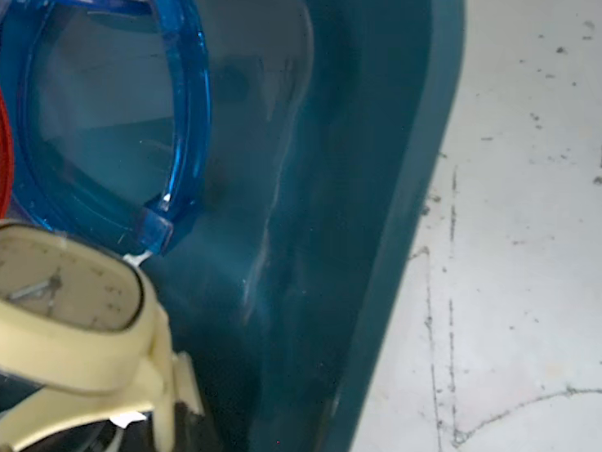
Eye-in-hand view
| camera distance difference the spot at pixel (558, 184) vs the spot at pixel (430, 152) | 0.07 metres |
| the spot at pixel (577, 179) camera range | 0.18 metres |
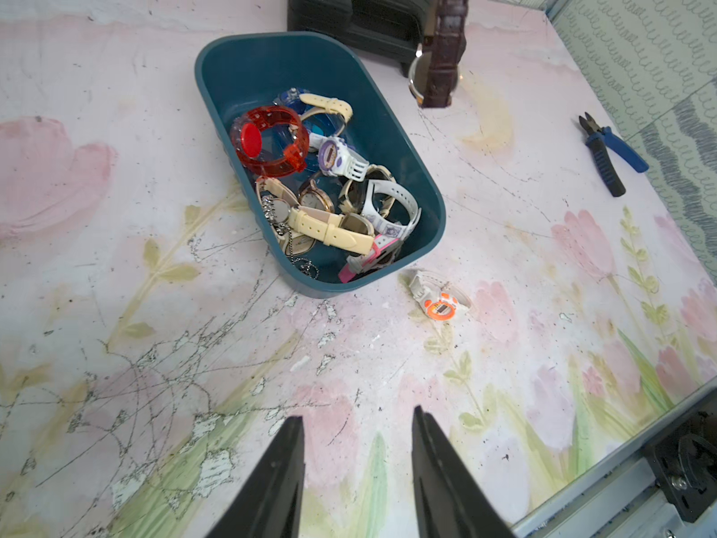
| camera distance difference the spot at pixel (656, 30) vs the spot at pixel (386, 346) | 0.26 metres |
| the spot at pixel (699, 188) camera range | 0.54 metres |
